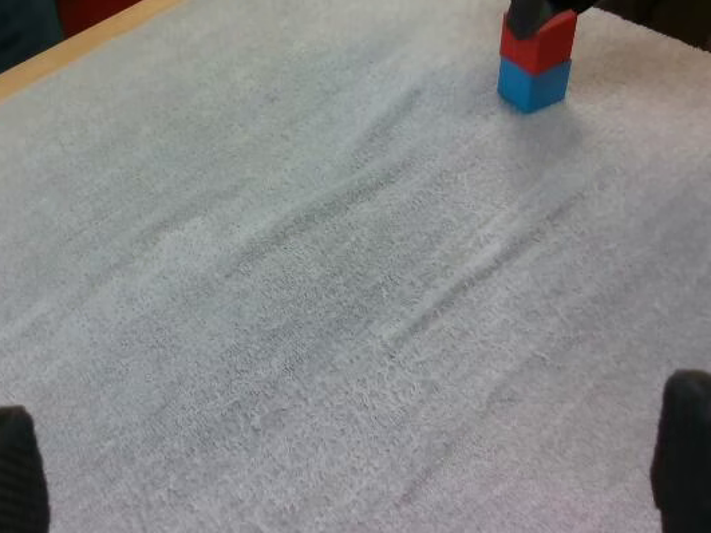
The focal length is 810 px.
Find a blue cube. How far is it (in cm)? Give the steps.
Position in the image: (528, 91)
Opposite edges: (500, 85), (567, 87)
Size in the image = √((567 - 500)² + (87 - 85)²) = 67 px
True size ≈ 5.2 cm
Depth = focal length × true size / size in the image = 810 × 5.2 / 67 = 62.9 cm
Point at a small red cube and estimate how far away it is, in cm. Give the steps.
Position in the image: (537, 54)
Opposite edges: (500, 46), (574, 41)
Size in the image = √((574 - 500)² + (46 - 41)²) = 74 px
True size ≈ 5.5 cm
Depth = focal length × true size / size in the image = 810 × 5.5 / 74 = 60.2 cm
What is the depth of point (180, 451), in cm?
47.7
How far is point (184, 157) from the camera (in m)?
0.663
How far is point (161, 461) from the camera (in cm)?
47.4
